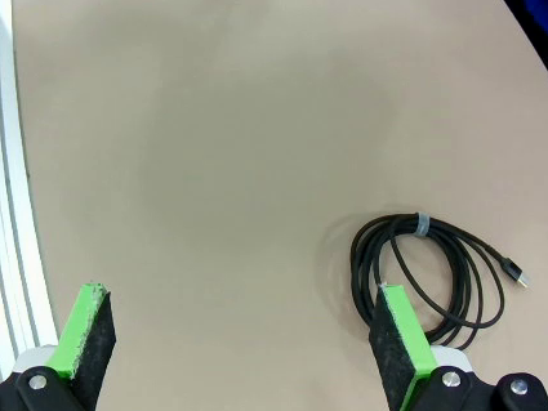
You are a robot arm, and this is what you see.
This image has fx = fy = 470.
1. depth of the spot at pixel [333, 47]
0.469 meters
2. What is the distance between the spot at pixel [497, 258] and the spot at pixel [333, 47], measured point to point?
0.270 meters
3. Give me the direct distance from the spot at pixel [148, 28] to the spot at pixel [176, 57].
0.048 meters
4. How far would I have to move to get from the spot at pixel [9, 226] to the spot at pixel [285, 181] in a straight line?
0.353 meters
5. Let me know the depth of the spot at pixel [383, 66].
0.468 meters
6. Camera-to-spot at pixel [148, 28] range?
0.450 meters
